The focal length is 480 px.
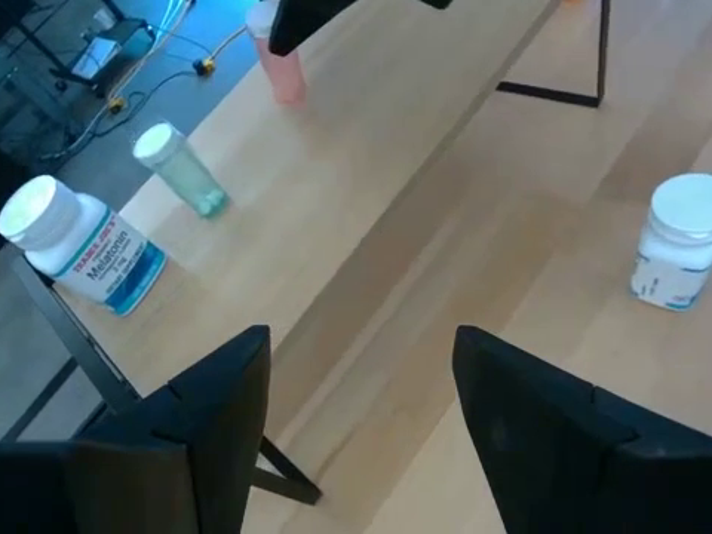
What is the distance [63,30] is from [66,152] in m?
1.28

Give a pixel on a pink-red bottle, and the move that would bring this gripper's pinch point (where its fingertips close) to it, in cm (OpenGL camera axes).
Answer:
(281, 67), offset (-5.0, 14.9, -19.7)

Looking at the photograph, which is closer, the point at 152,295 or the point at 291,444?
the point at 152,295

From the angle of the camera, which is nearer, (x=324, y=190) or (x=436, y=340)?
(x=324, y=190)

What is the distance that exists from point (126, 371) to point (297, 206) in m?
0.14

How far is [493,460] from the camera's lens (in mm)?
90

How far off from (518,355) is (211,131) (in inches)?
12.83

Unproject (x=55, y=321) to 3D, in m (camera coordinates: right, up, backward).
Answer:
(-0.174, -0.031, -0.263)

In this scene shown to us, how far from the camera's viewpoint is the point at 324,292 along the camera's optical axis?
0.827 feet

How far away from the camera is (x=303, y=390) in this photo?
0.39 meters

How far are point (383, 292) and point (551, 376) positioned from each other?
12.93 inches

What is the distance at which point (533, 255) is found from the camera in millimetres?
382

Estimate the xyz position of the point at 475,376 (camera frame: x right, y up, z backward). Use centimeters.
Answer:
(2.3, -2.2, -9.7)

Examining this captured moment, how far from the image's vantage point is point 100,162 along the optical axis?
2513 millimetres

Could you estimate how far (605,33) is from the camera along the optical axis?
378 mm

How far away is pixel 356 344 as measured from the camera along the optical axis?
39.5 cm

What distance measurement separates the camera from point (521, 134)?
448 millimetres

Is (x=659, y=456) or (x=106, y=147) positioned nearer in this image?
(x=659, y=456)

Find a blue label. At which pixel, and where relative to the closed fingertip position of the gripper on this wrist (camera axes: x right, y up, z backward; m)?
(117, 264), offset (-0.141, 0.021, -0.160)
